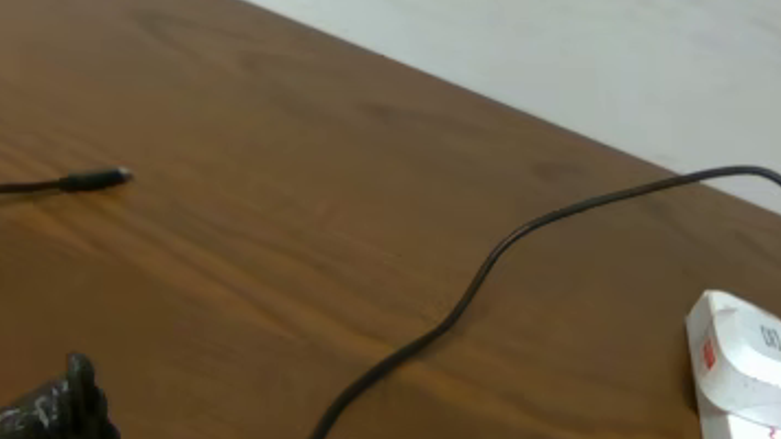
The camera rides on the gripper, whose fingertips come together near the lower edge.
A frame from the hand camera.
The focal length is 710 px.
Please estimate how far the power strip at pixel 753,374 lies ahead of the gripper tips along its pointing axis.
0.183 meters

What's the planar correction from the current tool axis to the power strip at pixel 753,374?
right: 0.138 meters, down: 0.149 meters

